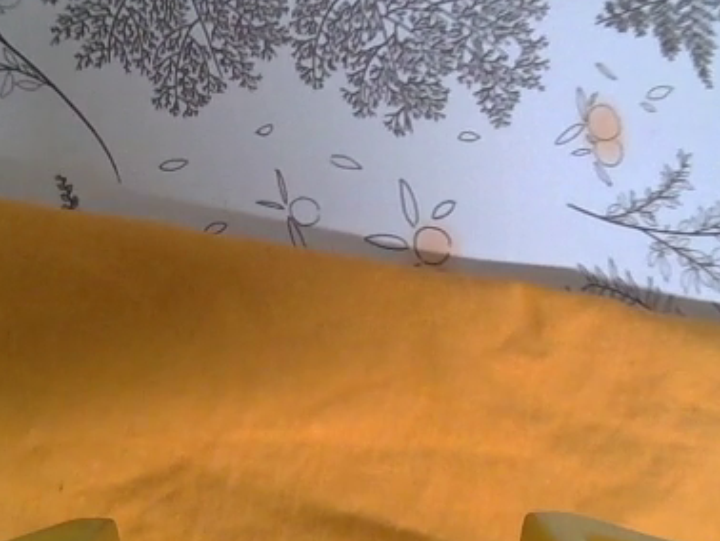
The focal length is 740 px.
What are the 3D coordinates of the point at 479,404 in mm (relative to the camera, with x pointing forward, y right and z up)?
(162, 25, -29)

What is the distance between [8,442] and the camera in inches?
4.90

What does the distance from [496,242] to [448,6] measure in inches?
2.30

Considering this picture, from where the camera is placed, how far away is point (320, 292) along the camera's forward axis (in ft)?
0.483

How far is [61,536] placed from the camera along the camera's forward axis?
3.22 inches

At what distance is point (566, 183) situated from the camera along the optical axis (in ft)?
0.622

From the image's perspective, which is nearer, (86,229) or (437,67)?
(86,229)

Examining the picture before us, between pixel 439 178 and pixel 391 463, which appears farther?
pixel 439 178

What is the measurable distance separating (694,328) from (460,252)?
0.061 metres

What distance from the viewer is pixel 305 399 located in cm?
14.5

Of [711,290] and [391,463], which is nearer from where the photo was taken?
[391,463]

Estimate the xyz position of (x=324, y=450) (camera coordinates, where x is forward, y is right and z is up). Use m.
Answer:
(0.148, -0.007, -0.036)

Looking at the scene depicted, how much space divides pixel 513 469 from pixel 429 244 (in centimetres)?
5.3

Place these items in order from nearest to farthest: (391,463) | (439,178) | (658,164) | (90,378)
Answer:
1. (90,378)
2. (391,463)
3. (439,178)
4. (658,164)

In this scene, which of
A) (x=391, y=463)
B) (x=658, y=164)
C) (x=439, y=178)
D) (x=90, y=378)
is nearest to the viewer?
(x=90, y=378)

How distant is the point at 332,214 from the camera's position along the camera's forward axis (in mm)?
164

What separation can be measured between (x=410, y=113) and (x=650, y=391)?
8.6 cm

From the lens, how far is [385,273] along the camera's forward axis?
0.509ft

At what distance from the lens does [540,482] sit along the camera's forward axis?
16.5 cm

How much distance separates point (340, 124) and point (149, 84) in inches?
1.67

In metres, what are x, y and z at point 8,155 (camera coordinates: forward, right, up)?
(0.138, -0.068, 0.022)

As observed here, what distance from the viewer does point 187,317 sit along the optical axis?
135mm
